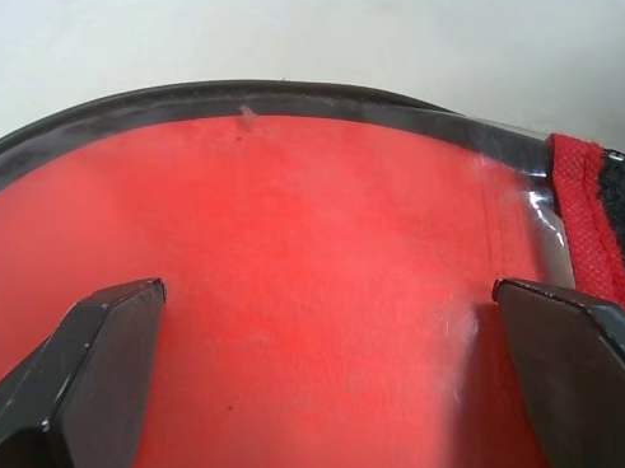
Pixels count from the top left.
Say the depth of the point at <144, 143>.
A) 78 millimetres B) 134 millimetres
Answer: B)
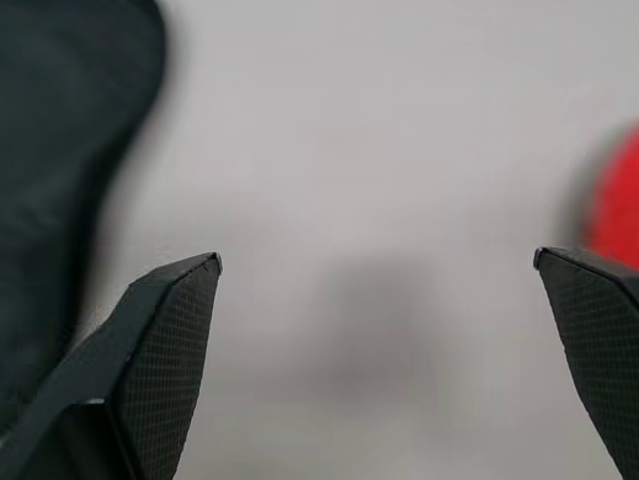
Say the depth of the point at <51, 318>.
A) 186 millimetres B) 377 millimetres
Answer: A)
